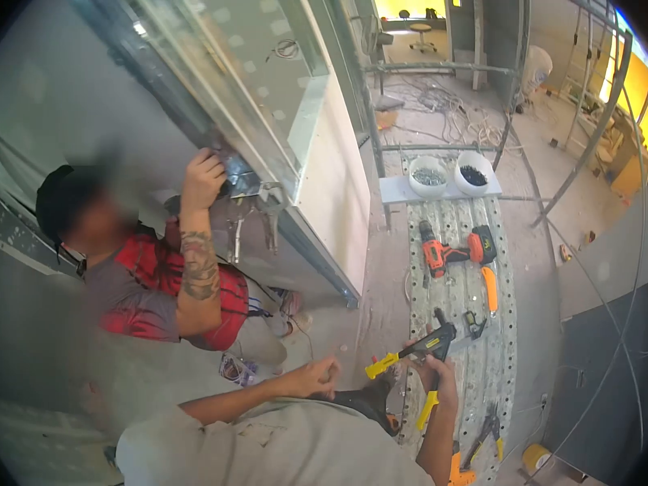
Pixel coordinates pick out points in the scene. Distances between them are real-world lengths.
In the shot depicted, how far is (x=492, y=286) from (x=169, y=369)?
229.4 cm

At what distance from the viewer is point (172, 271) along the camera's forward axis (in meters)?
0.651

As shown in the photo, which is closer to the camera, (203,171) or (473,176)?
(203,171)

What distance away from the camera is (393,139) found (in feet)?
6.363

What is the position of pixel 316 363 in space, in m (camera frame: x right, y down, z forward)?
(-0.015, 0.267, 0.506)

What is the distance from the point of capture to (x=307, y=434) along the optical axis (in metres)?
0.278

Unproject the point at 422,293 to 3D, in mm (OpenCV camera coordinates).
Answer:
(314, 160, 738)

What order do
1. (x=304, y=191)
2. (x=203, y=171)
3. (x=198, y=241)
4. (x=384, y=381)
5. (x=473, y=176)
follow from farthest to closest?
(x=384, y=381) > (x=473, y=176) > (x=304, y=191) > (x=198, y=241) > (x=203, y=171)

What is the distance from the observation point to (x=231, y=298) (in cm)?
77.1

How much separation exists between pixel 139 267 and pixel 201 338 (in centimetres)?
32.6

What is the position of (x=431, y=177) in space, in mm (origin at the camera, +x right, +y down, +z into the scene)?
(397, -242, 833)

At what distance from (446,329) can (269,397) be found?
0.394 metres

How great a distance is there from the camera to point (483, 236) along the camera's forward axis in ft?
2.177

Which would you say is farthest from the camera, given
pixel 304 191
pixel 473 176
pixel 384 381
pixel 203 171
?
pixel 384 381

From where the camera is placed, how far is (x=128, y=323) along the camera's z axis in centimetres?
40.7

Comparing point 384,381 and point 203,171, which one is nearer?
point 203,171

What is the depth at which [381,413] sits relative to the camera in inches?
26.20

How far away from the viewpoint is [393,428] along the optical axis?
60.2 cm

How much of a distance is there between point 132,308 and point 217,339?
37.9 centimetres

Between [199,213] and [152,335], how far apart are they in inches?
12.97

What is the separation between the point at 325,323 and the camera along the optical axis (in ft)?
5.056

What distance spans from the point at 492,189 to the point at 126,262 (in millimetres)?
1189
